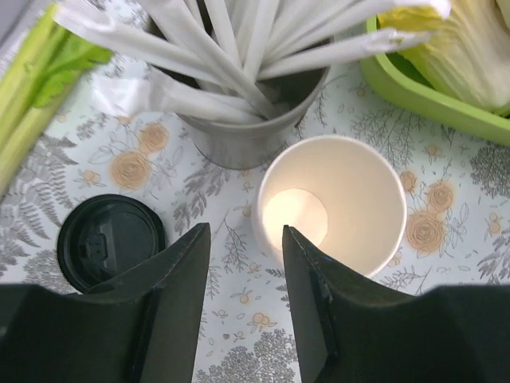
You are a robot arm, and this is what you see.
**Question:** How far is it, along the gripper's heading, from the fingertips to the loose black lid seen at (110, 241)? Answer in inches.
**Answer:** Around 2.7 in

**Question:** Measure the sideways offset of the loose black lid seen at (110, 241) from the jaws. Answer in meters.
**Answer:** Left 0.127 m

